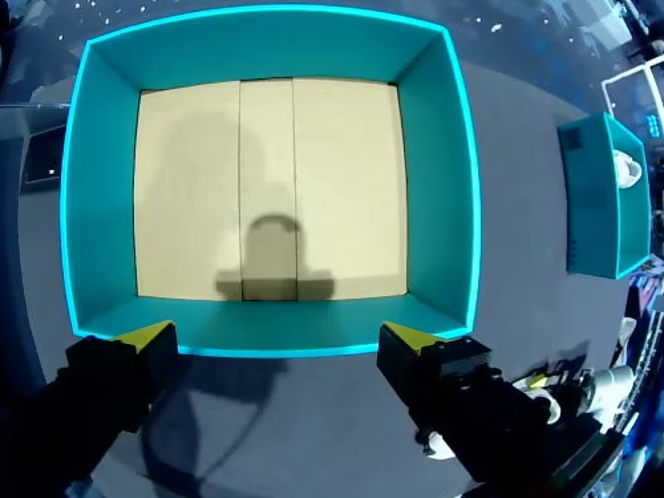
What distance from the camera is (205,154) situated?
30.1 centimetres

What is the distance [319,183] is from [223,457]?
45.6 cm

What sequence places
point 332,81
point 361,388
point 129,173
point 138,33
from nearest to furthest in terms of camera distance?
1. point 138,33
2. point 129,173
3. point 332,81
4. point 361,388

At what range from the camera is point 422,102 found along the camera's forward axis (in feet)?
0.919

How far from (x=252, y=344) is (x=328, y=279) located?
15.1cm

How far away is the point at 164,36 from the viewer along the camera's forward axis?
17.5 centimetres

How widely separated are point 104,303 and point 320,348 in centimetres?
22.9

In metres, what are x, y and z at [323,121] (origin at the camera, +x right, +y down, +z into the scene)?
(-0.007, -0.157, 0.323)

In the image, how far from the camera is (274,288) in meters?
0.332

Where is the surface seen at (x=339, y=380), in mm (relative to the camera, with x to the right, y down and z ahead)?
(15, 184, 365)

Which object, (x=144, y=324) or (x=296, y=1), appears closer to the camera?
(x=144, y=324)

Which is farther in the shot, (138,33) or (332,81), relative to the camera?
(332,81)

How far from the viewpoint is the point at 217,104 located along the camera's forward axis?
0.969 ft

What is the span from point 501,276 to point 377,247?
23.4 centimetres

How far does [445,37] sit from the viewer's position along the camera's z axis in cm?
20.5

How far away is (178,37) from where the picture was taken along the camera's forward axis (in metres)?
0.184

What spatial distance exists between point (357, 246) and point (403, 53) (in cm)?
23.9

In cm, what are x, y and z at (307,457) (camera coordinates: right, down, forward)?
(-2.5, 34.8, 37.2)

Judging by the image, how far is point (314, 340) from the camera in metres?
0.223

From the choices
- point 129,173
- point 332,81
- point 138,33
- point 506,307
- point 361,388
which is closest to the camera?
point 138,33

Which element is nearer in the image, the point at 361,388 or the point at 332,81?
the point at 332,81

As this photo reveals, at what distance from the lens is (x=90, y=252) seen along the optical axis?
0.201m

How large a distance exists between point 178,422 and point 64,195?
365 mm
